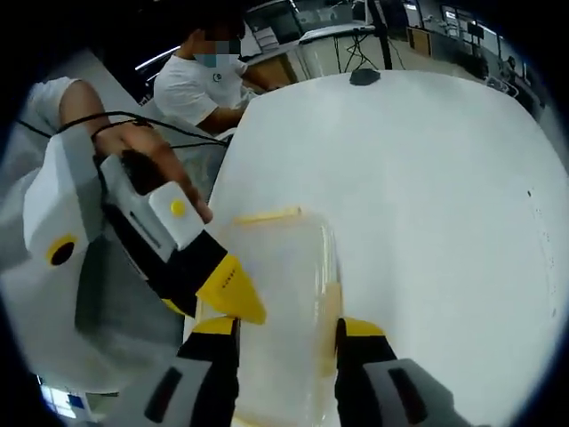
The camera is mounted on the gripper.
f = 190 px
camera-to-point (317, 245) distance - 8.2 inches
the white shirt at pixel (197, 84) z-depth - 19.9 inches
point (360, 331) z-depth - 3.2 inches
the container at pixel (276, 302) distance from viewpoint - 7.7 inches
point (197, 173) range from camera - 13.8 inches
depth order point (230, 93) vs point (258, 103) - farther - Point (230, 93)
